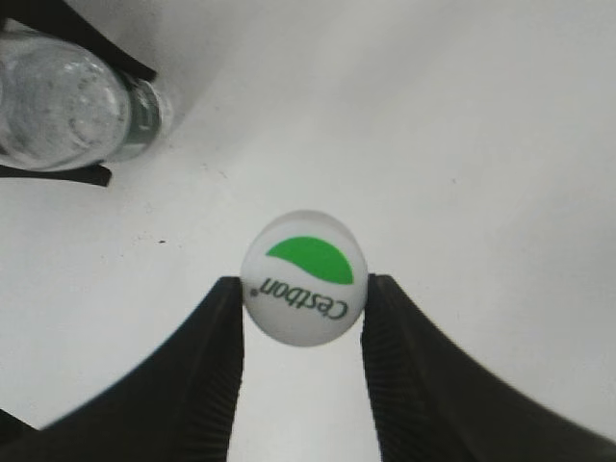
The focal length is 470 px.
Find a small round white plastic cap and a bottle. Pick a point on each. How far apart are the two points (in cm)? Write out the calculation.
Small round white plastic cap: pixel (304, 269), depth ≈ 11.2 cm
Bottle: pixel (73, 113), depth ≈ 20.4 cm
Gap across the image ≈ 11.5 cm
Depth gap = 20.4 - 11.2 = 9.2 cm
Straight-line distance = sqrt(gap across the image^2 + depth gap^2) = sqrt(11.5^2 + 9.2^2) = 14.7 cm
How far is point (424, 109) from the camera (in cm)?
30.1
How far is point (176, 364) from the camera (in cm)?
7.9
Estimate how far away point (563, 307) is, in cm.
32.3
